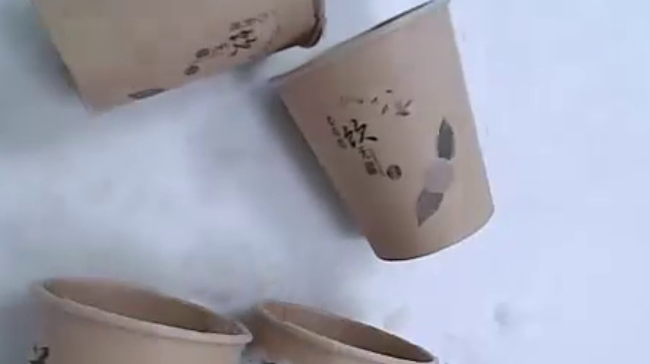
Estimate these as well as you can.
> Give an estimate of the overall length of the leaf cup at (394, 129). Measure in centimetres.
About 8.2 centimetres.
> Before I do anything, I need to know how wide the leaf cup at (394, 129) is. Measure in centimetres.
About 5.8 centimetres.
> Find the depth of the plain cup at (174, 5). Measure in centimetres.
About 20.4 centimetres.
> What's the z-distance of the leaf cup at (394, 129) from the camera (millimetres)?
About 224 millimetres.
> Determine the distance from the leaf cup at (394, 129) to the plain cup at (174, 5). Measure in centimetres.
About 8.0 centimetres.
